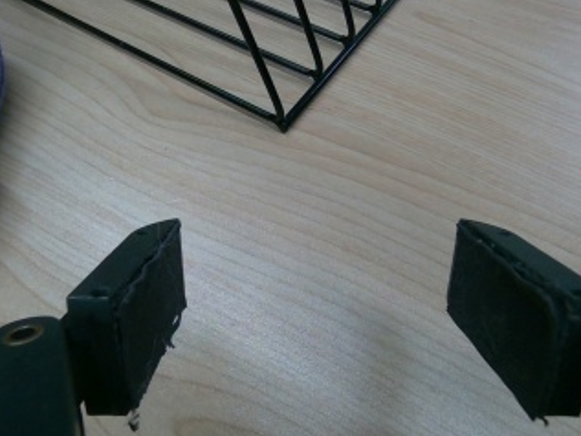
distance from camera to the spot at x=449, y=132? No need to be exact.

17 centimeters

Give me the depth of the spot at x=372, y=154. No need to be exact.

17 centimeters

Which is at less depth: the spot at x=120, y=405 or the spot at x=312, y=143?

the spot at x=120, y=405

how far is it the spot at x=372, y=154 to the spot at x=246, y=407
No need to be exact.

11 centimeters

Which is nearer to us in this shot, the spot at x=246, y=407 or the spot at x=217, y=101?

the spot at x=246, y=407

Is the spot at x=189, y=143 more distant from the camera than 9 centimeters?

yes

Say how far the spot at x=189, y=143 is from the spot at x=120, y=405. No need to be exact.

12 centimeters

